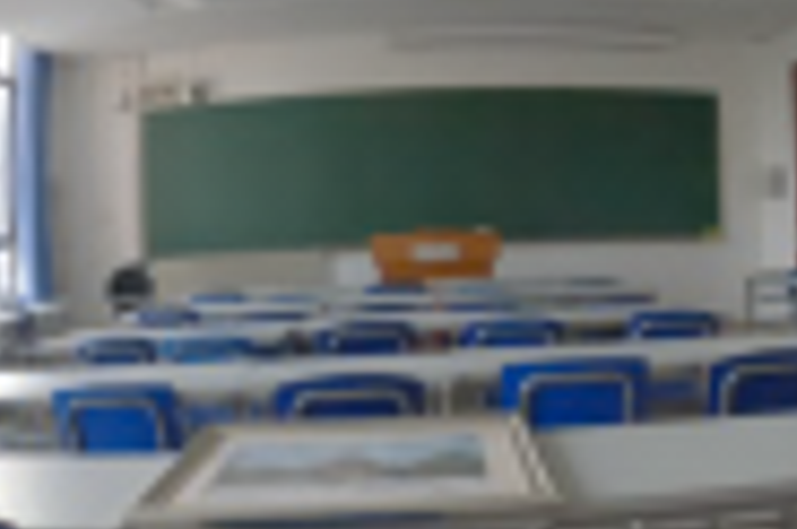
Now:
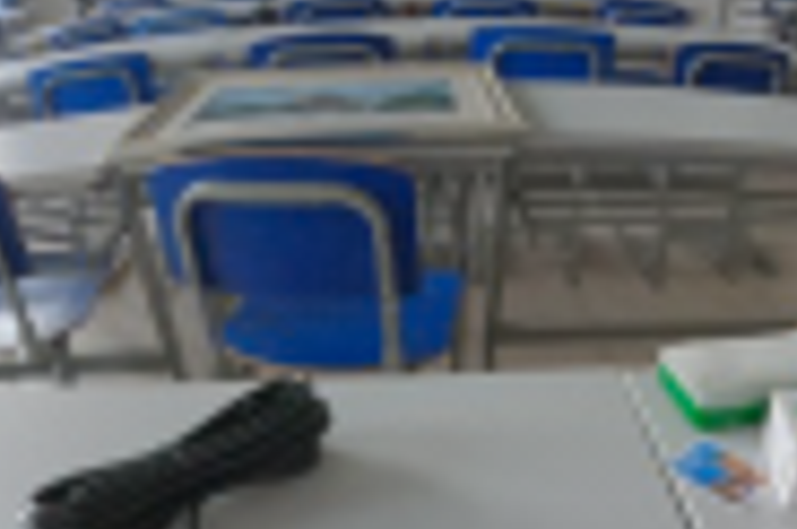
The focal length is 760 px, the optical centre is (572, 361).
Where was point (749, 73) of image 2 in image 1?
[784, 383]
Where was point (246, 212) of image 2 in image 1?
out of view
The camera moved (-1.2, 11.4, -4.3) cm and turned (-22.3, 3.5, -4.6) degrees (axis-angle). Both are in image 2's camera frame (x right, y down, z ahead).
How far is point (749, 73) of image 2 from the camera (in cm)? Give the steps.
In image 1: (784, 383)
Lens distortion: too large to triangulate
Estimated depth ≈ 197.2 cm
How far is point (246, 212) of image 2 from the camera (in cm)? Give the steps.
In image 1: out of view, so can't triangulate
Estimated depth ≈ 91.1 cm
